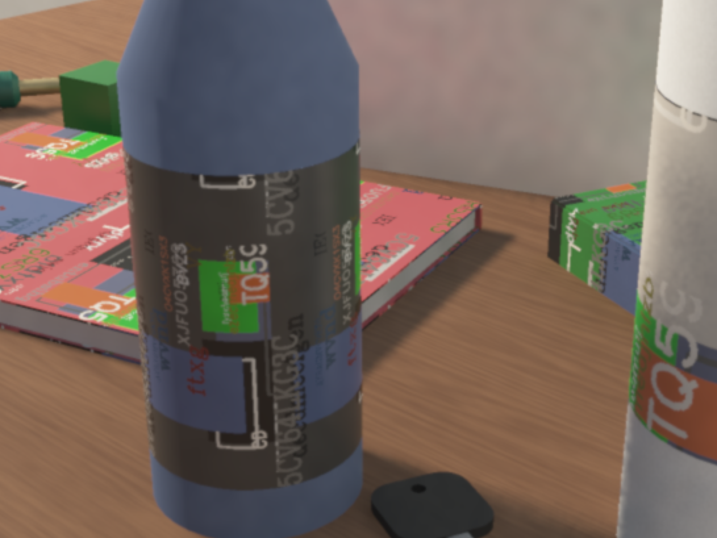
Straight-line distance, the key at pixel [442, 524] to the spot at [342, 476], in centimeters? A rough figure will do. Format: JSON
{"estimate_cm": 3}

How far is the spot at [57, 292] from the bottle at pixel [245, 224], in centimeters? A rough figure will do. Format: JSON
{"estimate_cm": 16}

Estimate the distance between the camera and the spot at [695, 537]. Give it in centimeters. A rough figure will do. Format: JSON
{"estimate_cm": 29}

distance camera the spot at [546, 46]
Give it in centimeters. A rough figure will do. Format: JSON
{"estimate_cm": 52}

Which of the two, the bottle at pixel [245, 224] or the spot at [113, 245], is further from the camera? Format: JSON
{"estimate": "spot at [113, 245]"}

